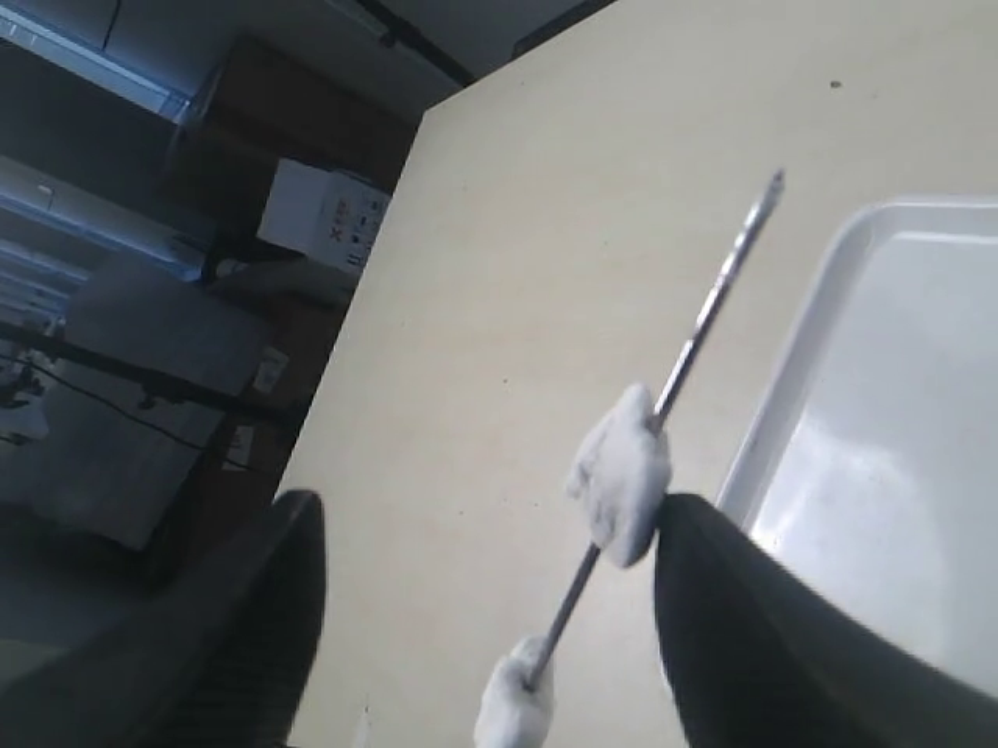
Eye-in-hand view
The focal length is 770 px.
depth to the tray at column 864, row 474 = 0.333 metres
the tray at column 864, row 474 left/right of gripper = Right
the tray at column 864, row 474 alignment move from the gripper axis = 0.161 metres to the right / 0.098 metres down
